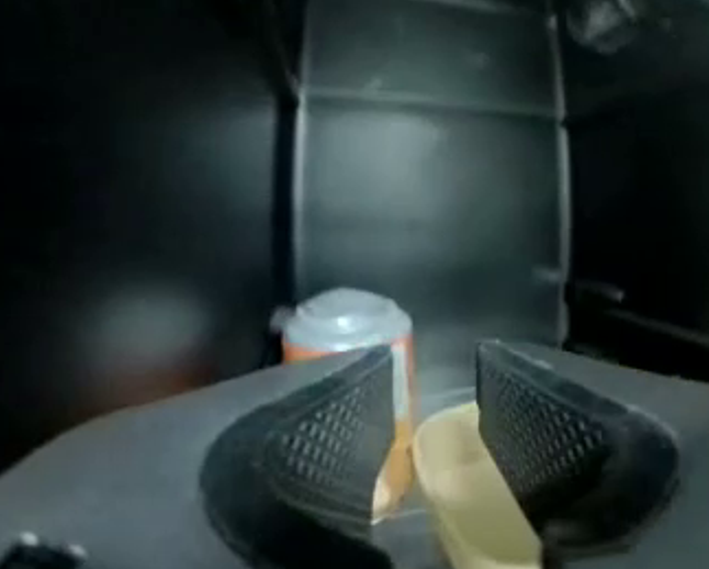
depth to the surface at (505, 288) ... 32.3 centimeters
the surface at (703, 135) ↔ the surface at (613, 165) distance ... 9.5 centimeters
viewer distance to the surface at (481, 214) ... 30.4 centimeters
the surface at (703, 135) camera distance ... 14.8 centimeters
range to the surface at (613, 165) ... 24.1 centimeters
